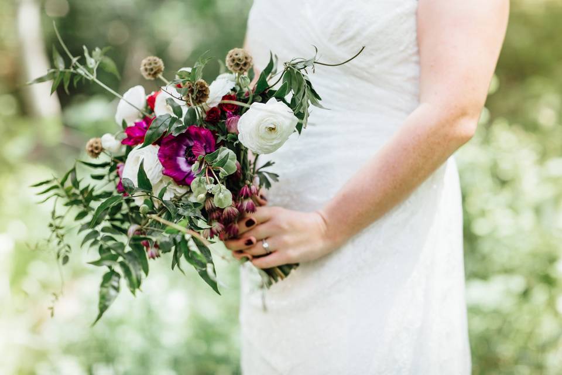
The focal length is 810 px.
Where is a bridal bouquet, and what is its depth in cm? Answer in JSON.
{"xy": [174, 163], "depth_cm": 102.8}
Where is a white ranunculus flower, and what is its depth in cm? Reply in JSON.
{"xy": [150, 173], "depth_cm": 102.3}
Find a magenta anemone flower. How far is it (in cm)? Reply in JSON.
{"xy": [184, 153], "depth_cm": 103.3}
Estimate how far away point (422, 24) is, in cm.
111.7
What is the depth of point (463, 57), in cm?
107.8
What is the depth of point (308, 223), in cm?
116.5
